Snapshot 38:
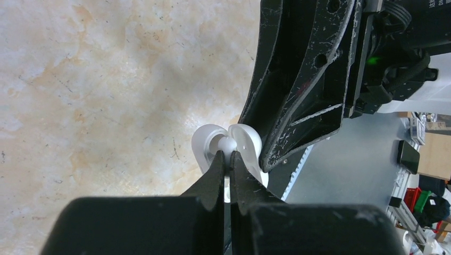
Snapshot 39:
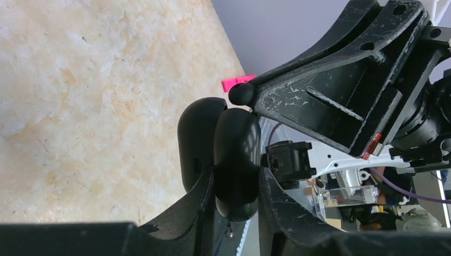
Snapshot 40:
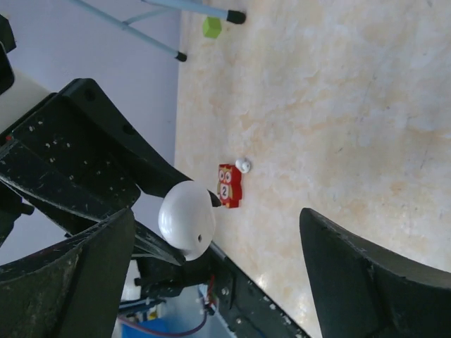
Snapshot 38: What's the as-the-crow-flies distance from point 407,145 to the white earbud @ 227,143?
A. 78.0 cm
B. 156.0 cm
A. 78.0 cm
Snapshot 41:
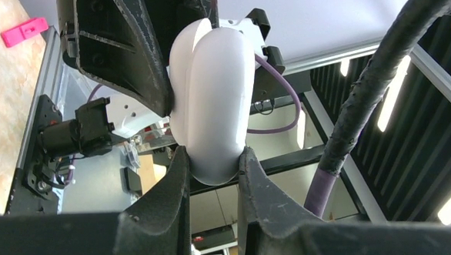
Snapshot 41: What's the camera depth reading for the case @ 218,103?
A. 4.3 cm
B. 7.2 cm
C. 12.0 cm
C. 12.0 cm
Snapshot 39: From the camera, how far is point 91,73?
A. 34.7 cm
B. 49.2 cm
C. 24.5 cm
A. 34.7 cm
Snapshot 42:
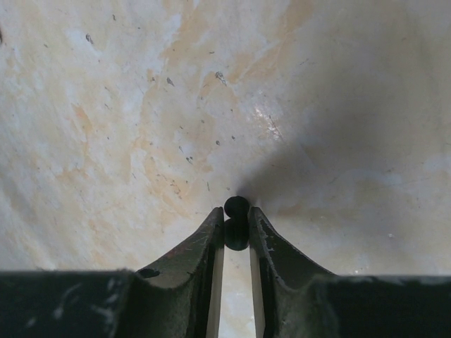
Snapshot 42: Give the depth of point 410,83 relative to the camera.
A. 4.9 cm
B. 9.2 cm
B. 9.2 cm
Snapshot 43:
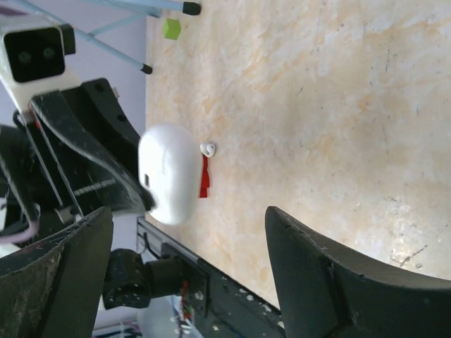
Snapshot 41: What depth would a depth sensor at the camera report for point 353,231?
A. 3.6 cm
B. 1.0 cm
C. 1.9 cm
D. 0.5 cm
A. 3.6 cm
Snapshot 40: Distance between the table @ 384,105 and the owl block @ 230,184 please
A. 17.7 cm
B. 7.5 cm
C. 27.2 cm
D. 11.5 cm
C. 27.2 cm
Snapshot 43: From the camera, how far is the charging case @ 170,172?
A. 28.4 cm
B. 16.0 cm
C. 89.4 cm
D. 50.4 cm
B. 16.0 cm
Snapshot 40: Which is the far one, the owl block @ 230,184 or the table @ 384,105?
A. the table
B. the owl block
B. the owl block
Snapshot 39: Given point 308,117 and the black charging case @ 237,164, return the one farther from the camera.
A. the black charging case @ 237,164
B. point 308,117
B. point 308,117
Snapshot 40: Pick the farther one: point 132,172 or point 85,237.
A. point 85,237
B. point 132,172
B. point 132,172
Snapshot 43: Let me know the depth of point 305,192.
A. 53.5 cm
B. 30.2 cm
B. 30.2 cm
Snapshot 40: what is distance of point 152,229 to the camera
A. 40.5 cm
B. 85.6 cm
B. 85.6 cm
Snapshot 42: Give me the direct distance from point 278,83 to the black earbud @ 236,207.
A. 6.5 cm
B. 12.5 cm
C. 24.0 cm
A. 6.5 cm
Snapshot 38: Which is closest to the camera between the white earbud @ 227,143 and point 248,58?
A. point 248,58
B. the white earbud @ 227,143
B. the white earbud @ 227,143
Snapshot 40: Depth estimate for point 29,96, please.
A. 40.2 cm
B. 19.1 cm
B. 19.1 cm
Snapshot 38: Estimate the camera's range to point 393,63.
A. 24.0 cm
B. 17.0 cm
A. 24.0 cm
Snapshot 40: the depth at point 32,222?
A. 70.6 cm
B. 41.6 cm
A. 70.6 cm
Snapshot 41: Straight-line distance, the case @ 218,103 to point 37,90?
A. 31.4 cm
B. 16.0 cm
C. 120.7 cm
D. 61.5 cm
D. 61.5 cm
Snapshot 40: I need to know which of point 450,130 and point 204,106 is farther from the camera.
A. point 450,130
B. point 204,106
B. point 204,106
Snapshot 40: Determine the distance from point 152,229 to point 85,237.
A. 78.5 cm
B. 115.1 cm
A. 78.5 cm
